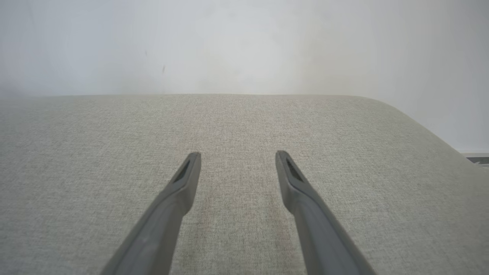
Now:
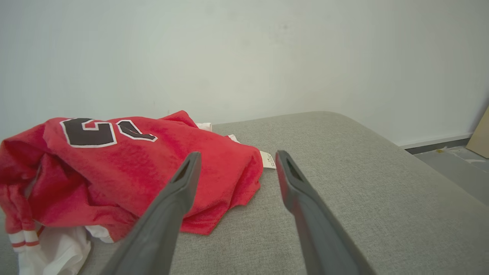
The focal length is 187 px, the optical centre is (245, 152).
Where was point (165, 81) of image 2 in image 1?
[163, 26]
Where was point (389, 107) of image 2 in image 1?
[439, 106]
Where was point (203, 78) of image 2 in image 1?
[213, 28]
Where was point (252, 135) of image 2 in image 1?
[274, 117]
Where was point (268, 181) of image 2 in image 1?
hidden
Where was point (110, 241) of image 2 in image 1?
out of view
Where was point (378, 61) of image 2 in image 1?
[444, 44]
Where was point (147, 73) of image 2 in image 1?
[139, 11]
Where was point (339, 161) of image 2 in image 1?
[417, 186]
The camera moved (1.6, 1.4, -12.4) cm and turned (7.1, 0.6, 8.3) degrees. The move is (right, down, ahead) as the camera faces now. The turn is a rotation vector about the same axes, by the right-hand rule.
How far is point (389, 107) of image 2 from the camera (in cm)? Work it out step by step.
Match in image 1: (439, 106)
Lens distortion: too large to triangulate
Depth by eye ≈ 66.8 cm
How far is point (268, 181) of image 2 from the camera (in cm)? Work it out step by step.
Match in image 1: hidden, so can't triangulate
Depth by eye ≈ 26.1 cm
